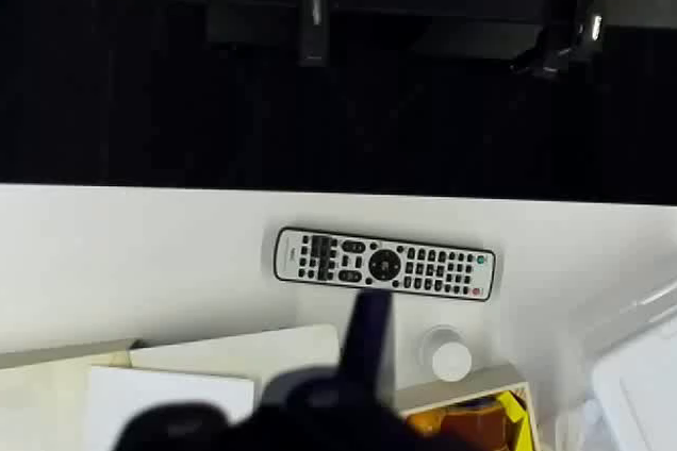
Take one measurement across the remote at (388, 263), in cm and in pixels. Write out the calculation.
True span ≈ 20.8 cm
Edge pixels: (274, 252), (493, 275)
Span in pixels = √((493 - 274)² + (275 - 252)²) = 220 px
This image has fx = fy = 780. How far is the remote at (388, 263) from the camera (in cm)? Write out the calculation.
Distance = focal length · true span / span in pixels = 780 · 20.8 / 220 = 73.7 cm
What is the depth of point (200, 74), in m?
1.394
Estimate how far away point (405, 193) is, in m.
1.487
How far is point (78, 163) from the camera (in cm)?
135.7
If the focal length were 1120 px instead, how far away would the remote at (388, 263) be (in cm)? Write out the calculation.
Distance = focal length · true span / span in pixels = 1120 · 20.8 / 220 = 105.9 cm
